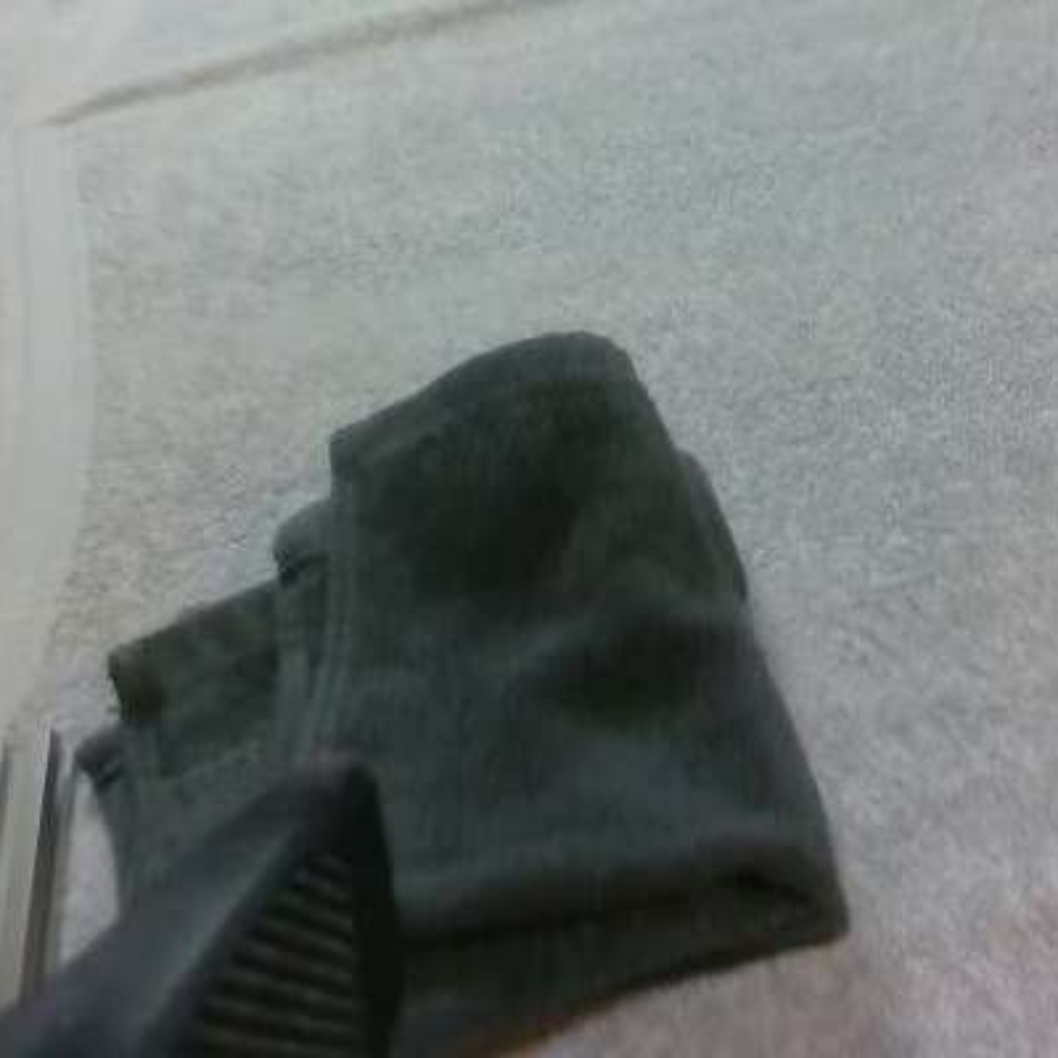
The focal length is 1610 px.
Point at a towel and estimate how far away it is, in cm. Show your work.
Pixel: (535, 659)
Edge pixels: (111, 828), (746, 616)
Span in the image = √((746 − 111)² + (828 − 616)²) = 669 px
Real span ≈ 17.1 cm
Distance from the camera = focal length × real span / span in the image = 1610 × 17.1 / 669 = 41.2 cm
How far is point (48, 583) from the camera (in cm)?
48.3
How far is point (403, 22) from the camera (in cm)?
64.5
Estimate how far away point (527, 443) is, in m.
0.410
